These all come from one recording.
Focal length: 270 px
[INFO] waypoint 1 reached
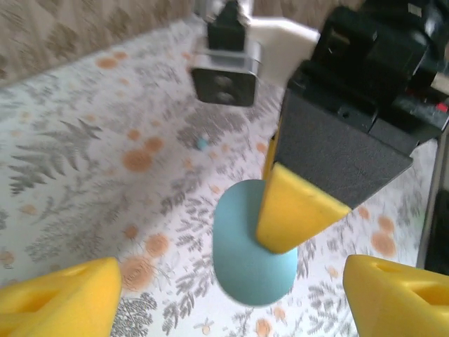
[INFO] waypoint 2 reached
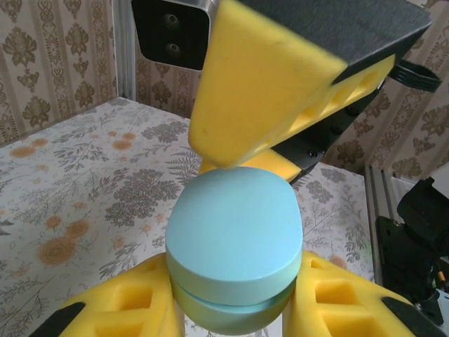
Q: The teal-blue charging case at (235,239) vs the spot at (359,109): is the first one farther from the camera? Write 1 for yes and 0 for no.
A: 0
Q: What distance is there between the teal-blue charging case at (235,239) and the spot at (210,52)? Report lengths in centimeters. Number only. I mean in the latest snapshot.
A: 4.7
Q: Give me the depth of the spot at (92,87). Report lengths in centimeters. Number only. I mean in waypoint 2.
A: 74.3
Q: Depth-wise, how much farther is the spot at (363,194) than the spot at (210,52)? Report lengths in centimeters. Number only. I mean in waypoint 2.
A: 53.5
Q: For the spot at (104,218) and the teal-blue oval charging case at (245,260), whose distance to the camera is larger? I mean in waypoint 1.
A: spot at (104,218)
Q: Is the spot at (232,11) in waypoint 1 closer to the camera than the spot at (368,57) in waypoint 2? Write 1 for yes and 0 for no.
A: 0
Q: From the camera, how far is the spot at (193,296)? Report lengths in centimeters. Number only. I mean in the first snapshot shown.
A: 32.0
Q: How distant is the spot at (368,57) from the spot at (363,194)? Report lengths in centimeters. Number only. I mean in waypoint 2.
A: 60.9
